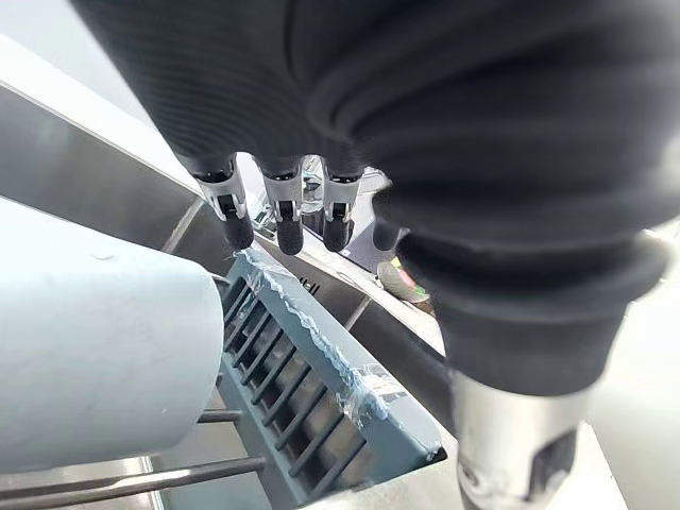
Estimate the camera's range to point (83,305). [millimetres]
It's 90 millimeters away.

farther from camera: point (90,152) or the white cup at pixel (95,340)?
My answer is point (90,152).

By how much does the camera's distance to point (215,168) exceed its distance to point (38,274), in millimetres?
Roughly 30 millimeters.

Tell me which of point (105,171) and point (483,473) sits nearer to the lens.
I'd say point (483,473).

